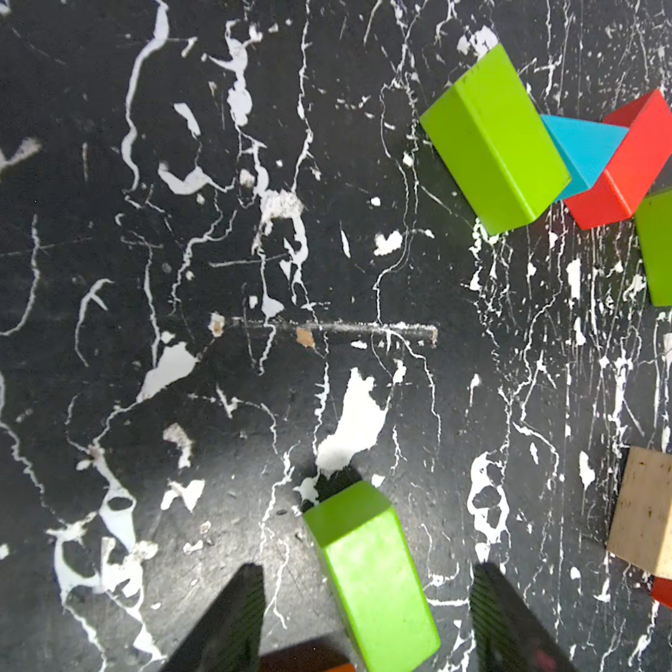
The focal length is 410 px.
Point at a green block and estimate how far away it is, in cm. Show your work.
Position in the image: (370, 585)
Edge pixels: (337, 599), (415, 569)
Apparent size = √((415 - 337)² + (599 - 569)²) = 84 px
Real size ≈ 3.0 cm
Depth = focal length × real size / apparent size = 410 × 3.0 / 84 = 14.6 cm
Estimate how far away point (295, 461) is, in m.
0.161
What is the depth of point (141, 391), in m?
0.139
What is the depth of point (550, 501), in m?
0.216
